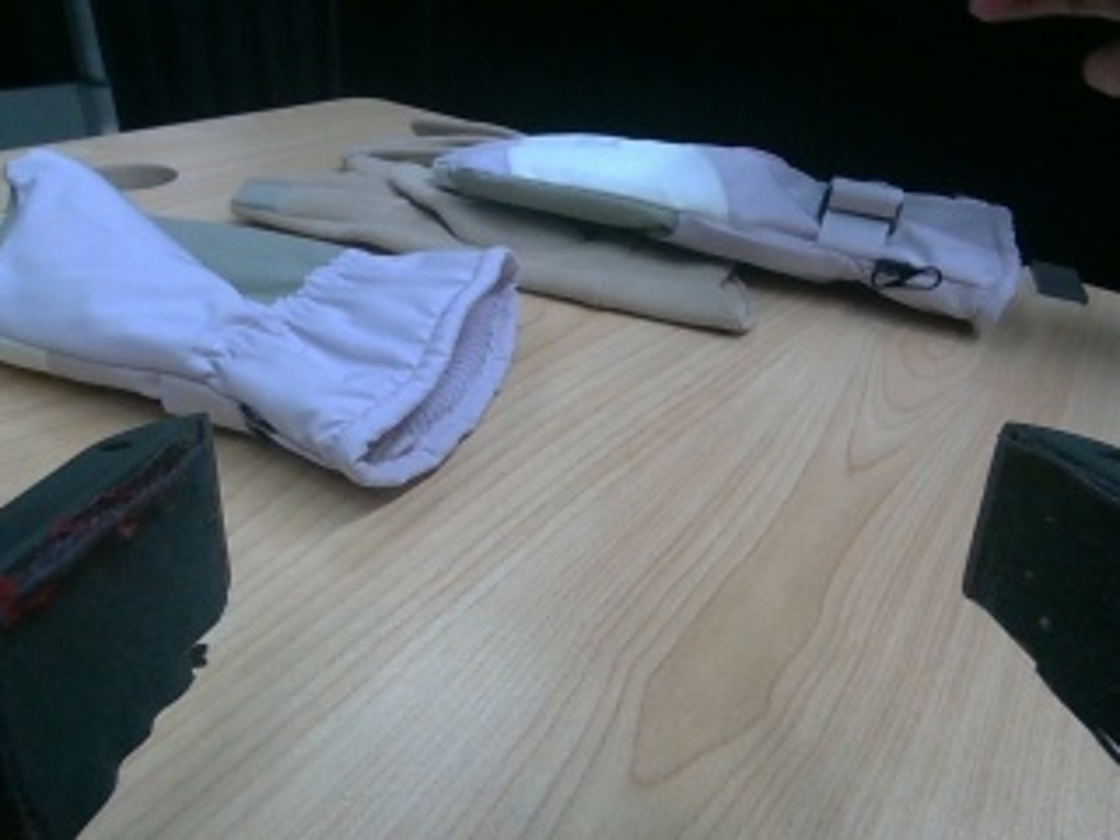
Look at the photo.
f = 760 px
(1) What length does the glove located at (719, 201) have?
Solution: 22.6cm
